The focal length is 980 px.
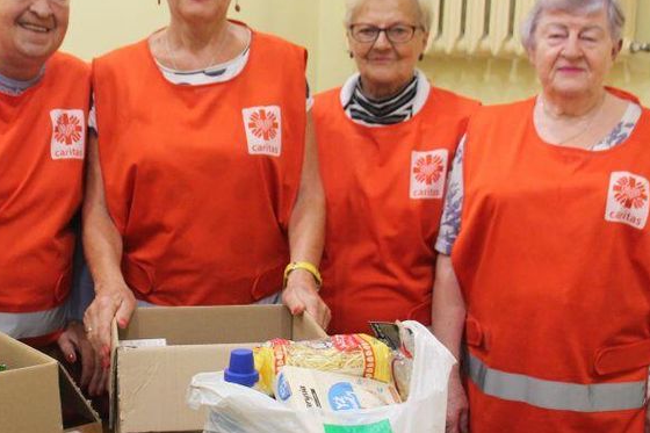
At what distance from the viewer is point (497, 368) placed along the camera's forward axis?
1.99 metres

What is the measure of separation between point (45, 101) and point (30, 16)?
169 millimetres

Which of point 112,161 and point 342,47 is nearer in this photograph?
point 112,161

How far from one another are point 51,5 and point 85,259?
49 cm

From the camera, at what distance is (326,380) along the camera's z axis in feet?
3.89

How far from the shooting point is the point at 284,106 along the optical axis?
193 centimetres

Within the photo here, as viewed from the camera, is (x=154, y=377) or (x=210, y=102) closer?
(x=154, y=377)

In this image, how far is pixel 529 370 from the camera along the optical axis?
1.95 meters

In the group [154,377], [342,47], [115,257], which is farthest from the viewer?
[342,47]

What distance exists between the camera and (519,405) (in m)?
1.97

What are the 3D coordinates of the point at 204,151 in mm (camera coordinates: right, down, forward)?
(-229, -124, 1840)

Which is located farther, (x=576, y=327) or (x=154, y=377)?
(x=576, y=327)

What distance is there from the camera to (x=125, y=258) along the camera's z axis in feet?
6.23

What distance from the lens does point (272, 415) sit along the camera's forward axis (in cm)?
109

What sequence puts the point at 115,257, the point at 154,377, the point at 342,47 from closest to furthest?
the point at 154,377, the point at 115,257, the point at 342,47

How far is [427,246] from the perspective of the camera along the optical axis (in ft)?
6.99

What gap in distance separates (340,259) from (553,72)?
585mm

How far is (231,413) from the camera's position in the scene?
3.68ft

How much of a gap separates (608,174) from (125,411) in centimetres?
106

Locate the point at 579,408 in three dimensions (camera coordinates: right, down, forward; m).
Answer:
(0.48, 0.37, 1.94)

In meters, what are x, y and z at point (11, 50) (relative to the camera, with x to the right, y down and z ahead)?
(-0.57, -0.30, 1.74)

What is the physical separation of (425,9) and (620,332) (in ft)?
2.63

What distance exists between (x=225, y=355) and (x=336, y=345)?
17 centimetres
